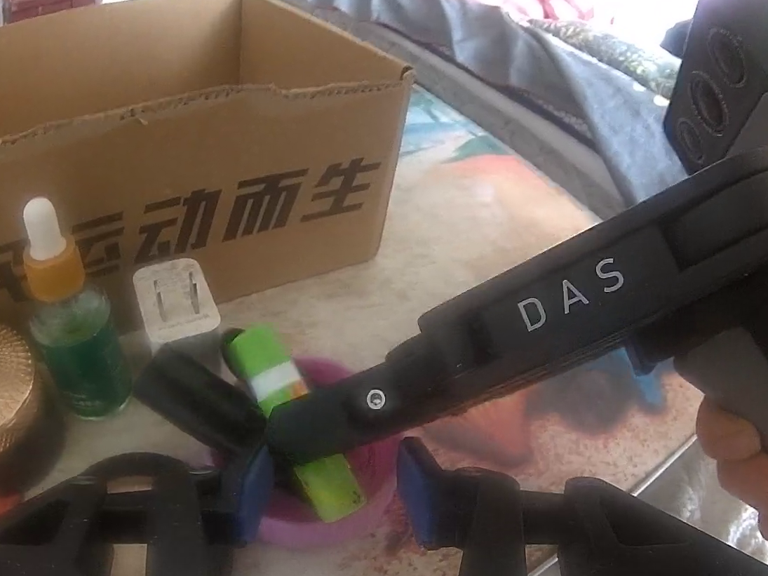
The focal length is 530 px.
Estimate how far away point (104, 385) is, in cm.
18.1
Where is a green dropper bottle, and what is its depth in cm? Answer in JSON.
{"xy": [71, 332], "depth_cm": 15.9}
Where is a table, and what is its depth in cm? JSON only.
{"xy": [475, 255], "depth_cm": 30.3}
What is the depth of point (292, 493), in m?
0.153
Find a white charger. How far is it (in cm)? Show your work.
Pixel: (177, 304)
Edges: (145, 329), (217, 309)
Apparent size = √((217 - 145)² + (329 - 309)²) = 75 px
Real size ≈ 2.6 cm
Distance = focal length × real size / apparent size = 530 × 2.6 / 75 = 18.4 cm
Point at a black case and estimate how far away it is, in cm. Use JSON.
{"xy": [197, 407], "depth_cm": 14.8}
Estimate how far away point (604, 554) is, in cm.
6.5
